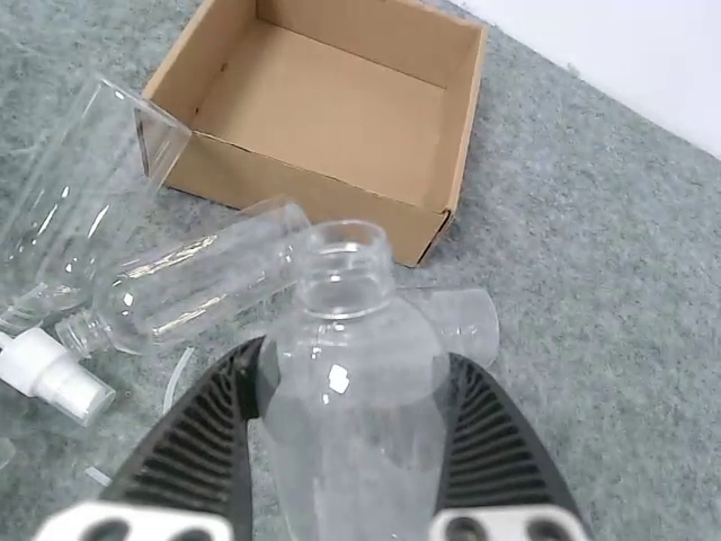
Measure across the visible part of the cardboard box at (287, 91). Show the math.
True span ≈ 15.5 cm
Edge pixels: (170, 53), (466, 151)
Span in the image = √((466 - 170)² + (151 - 53)²) = 312 px
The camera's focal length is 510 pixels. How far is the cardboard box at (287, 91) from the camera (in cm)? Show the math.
Depth = focal length × true span / span in the image = 510 × 15.5 / 312 = 25.3 cm
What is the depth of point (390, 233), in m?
0.266
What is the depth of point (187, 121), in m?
0.291
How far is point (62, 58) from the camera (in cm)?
30.4
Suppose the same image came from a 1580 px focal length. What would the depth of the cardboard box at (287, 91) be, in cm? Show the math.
Depth = focal length × true span / span in the image = 1580 × 15.5 / 312 = 78.5 cm
